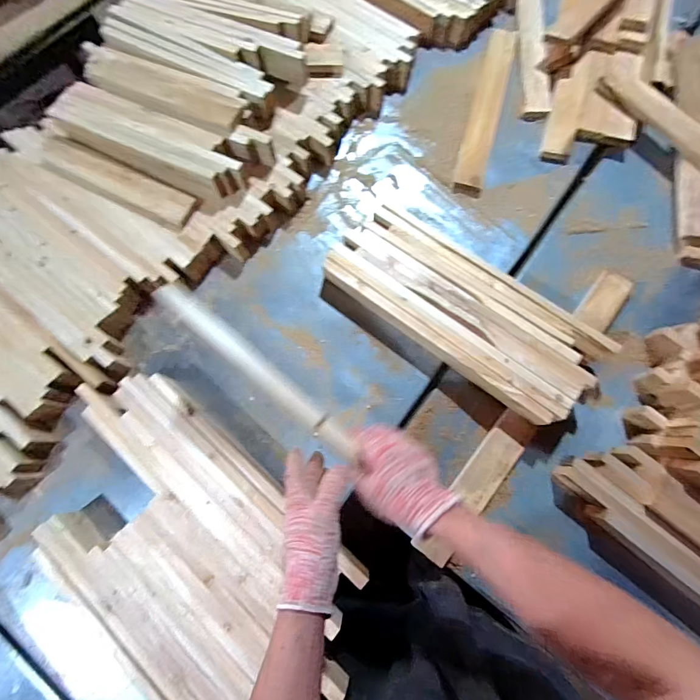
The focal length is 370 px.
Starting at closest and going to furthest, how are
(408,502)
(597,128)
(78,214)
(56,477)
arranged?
(408,502), (56,477), (78,214), (597,128)

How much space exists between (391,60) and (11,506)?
3.793 feet

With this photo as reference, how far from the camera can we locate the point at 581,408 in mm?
688

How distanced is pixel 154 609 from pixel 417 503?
444 millimetres

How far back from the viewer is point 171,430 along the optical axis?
0.621 metres

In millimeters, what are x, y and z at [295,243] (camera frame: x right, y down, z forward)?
(-115, -225, 775)

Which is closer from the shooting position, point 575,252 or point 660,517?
point 660,517

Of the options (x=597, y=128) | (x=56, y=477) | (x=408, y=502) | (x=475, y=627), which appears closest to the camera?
(x=408, y=502)

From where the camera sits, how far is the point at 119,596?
0.555 meters

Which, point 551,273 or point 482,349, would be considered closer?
point 482,349

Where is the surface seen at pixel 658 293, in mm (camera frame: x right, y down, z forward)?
(625, -115, 746)

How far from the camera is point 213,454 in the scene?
0.608 m

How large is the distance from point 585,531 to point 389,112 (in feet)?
3.107

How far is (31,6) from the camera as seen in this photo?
0.911 meters

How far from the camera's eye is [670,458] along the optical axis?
59.9cm

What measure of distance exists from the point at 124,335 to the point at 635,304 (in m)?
1.019

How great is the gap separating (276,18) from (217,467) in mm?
883

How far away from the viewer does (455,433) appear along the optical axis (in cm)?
67.6

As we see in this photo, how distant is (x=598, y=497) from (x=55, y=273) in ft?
3.386

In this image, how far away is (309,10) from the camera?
2.670ft

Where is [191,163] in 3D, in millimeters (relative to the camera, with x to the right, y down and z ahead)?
(-300, -352, 695)

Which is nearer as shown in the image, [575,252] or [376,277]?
[376,277]

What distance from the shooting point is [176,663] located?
20.95 inches
